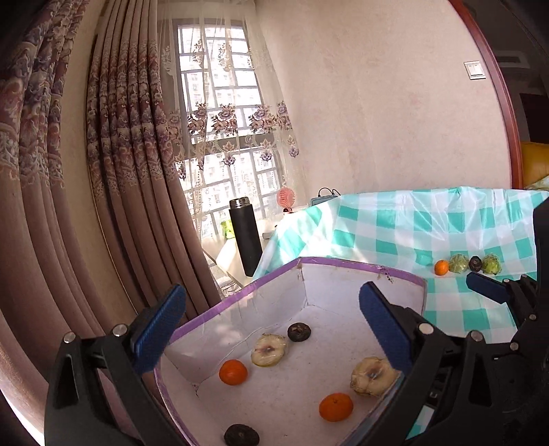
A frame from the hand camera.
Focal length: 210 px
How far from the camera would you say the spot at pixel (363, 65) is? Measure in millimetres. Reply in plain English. The spot at pixel (363, 65) sits about 846 millimetres away.
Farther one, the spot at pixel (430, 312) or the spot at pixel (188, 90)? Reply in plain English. The spot at pixel (188, 90) sits farther back.
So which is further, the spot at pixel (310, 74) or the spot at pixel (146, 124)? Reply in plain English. The spot at pixel (310, 74), by depth.
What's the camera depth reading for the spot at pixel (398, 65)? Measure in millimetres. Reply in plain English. Approximately 690 millimetres.
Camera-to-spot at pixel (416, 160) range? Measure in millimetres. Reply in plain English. Somewhere near 850 millimetres.
